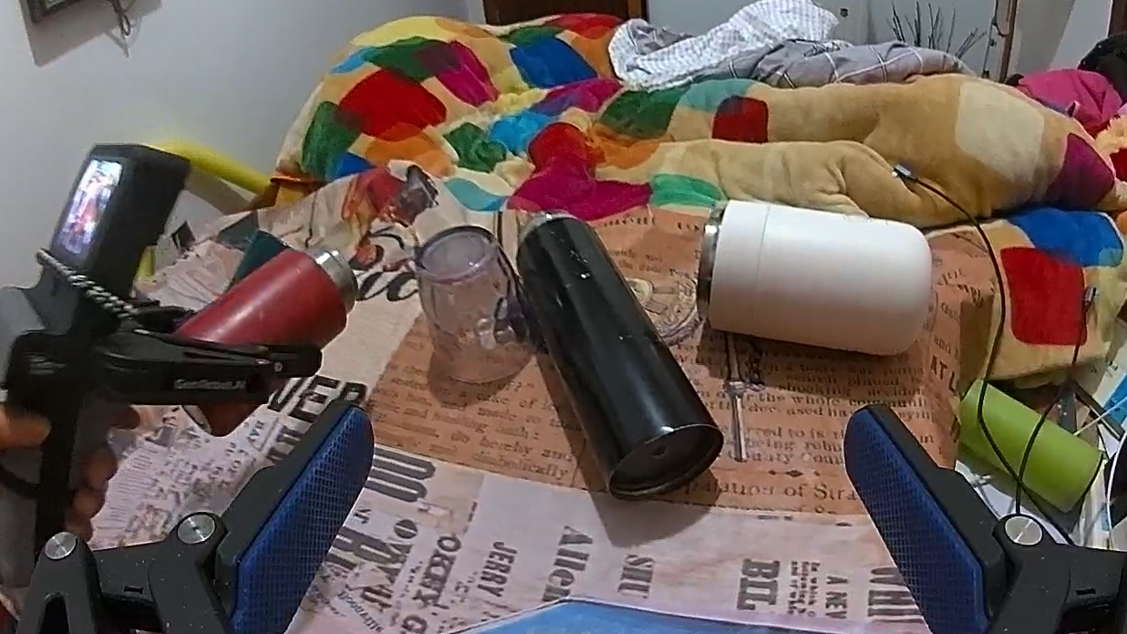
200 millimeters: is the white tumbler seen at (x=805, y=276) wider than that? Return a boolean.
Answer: false
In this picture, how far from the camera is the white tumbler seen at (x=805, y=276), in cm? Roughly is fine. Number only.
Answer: 31
